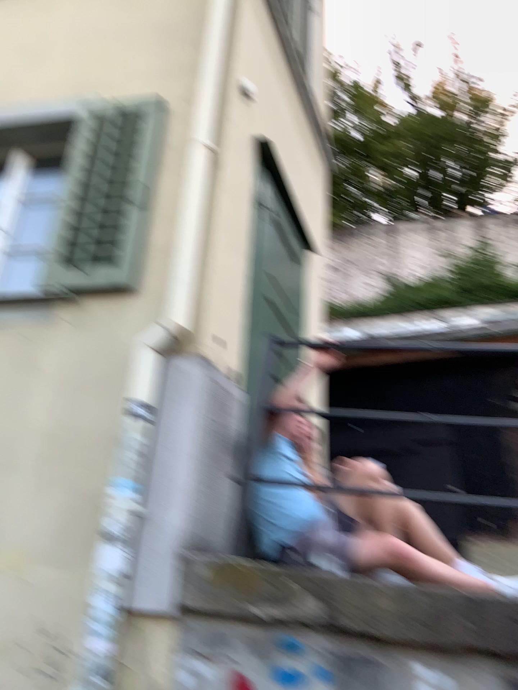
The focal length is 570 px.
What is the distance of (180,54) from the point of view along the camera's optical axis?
343 cm

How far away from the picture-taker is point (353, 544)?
7.46ft

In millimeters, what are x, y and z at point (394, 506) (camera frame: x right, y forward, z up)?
(643, 2721, -800)

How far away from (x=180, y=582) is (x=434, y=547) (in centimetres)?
142

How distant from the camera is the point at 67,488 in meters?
2.29

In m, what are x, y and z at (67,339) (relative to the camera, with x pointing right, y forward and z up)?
(-0.87, 2.62, -0.01)

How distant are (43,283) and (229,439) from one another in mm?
1179

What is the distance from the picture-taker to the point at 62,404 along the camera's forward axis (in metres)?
2.47

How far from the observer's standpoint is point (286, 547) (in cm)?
244

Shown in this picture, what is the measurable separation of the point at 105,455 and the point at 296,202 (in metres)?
2.40

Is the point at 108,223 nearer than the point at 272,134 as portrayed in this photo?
Yes

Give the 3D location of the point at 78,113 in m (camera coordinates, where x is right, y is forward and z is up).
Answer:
(-1.05, 3.35, 1.31)

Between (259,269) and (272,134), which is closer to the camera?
(259,269)

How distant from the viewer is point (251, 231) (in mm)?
3107

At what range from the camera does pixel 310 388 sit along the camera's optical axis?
249 centimetres

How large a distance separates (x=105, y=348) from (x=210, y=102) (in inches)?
57.2

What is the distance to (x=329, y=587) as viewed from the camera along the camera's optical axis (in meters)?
1.89

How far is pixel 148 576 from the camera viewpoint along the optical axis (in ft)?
6.66

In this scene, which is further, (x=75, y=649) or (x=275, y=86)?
(x=275, y=86)

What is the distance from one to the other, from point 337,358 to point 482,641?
1183 mm

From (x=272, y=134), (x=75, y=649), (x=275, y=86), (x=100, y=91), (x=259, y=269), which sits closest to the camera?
(x=75, y=649)

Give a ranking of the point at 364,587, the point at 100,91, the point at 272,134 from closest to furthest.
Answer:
the point at 364,587
the point at 100,91
the point at 272,134

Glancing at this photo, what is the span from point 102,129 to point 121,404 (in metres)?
1.68
